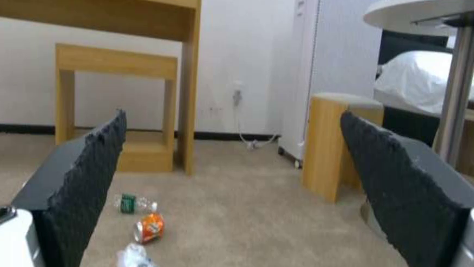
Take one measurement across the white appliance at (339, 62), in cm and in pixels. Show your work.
Real size: about 58.0 cm
Endpoints: (291, 55), (376, 68)
Size in the image = sqrt((376 - 291)^2 + (68 - 55)^2) = 86 px
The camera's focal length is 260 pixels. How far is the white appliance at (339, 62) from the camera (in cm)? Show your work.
Depth = focal length * real size / size in the image = 260 * 58.0 / 86 = 175.3 cm
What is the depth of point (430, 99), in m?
2.000
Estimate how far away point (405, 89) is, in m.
2.196
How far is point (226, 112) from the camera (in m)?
2.180
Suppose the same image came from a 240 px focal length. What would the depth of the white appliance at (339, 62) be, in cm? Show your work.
Depth = focal length * real size / size in the image = 240 * 58.0 / 86 = 161.9 cm
